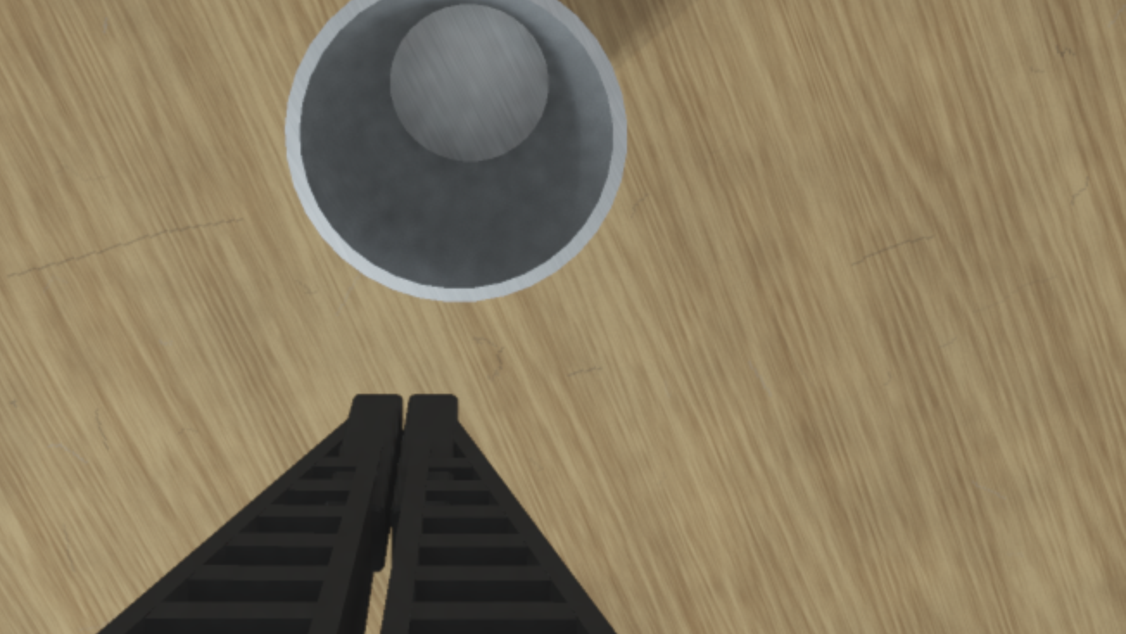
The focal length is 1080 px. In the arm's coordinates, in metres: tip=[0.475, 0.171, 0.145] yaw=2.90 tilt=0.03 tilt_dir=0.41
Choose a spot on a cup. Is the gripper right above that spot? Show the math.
Cup: at (456, 133)
Going straight down, the gripper lands at: (452, 191)
Offset right in the image ≈ 0.000 m
Offset up in the image ≈ 0.011 m
Image right, in the arm's axes = (cos(yaw), sin(yaw)) = (cos(2.90), sin(2.90)) = (-0.971, 0.239)
Image up, in the arm's axes = (-sin(yaw), cos(yaw)) = (-0.239, -0.971)
Move = offset right · image right + offset up · image up = 0.000 · (-0.971, 0.239) + 0.011 · (-0.239, -0.971) = (-0.003, -0.011) m
Target = tip + move = (0.475, 0.171) + (-0.003, -0.011) = (0.472, 0.160) m
Length of the move = √((-0.003)² + (-0.011)²) = 0.011 m
Lined up (within 0.02 m)? 0.011 < 0.02, so yes
